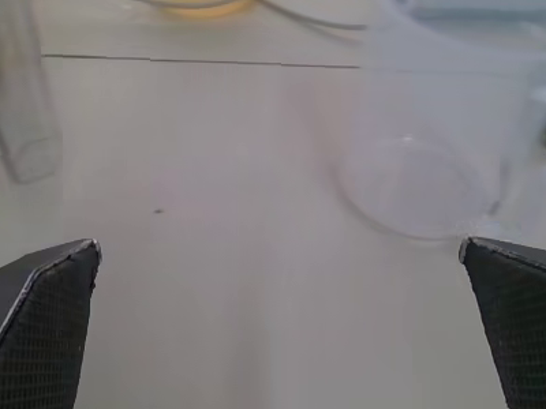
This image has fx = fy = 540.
Query: How far back from the lens is the surface at (240,393)?
Result: 20.3 cm
Query: How far back from the lens is the surface at (88,265)?
Result: 9.2 cm
Query: How far back from the lens is the surface at (23,386)?
Result: 6.3 cm
